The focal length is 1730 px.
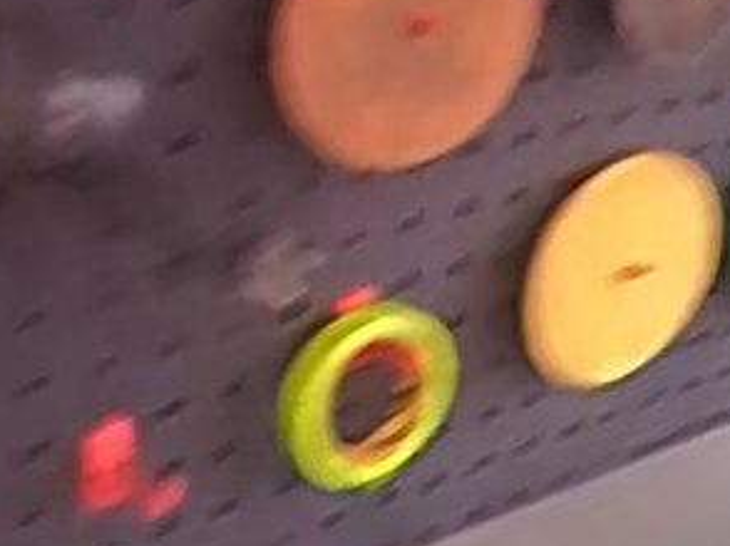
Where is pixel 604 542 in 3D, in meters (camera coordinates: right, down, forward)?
(0.159, 0.180, 1.146)

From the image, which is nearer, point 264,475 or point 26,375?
point 26,375

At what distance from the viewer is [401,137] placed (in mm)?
856

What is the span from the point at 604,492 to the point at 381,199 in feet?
1.116

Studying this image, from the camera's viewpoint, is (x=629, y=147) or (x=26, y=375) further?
(x=629, y=147)

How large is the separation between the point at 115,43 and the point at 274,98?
8.7 cm

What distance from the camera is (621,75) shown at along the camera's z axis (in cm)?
94.4

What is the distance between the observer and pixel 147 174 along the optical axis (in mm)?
762

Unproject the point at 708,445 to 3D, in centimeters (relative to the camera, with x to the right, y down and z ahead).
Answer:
(23.6, 11.9, 117.8)

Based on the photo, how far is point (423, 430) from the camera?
37.90 inches

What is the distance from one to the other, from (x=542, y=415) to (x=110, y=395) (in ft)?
1.067

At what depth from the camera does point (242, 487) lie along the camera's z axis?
3.067ft

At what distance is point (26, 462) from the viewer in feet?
2.746

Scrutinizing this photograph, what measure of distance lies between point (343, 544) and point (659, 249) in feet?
0.818

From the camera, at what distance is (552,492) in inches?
43.37

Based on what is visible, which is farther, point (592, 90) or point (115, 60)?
point (592, 90)

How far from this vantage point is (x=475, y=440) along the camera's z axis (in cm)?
103.7

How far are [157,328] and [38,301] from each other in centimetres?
7.8

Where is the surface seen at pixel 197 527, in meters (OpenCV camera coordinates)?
(-0.088, 0.134, 0.928)

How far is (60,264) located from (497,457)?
379 mm

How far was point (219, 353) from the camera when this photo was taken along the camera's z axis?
0.872 meters
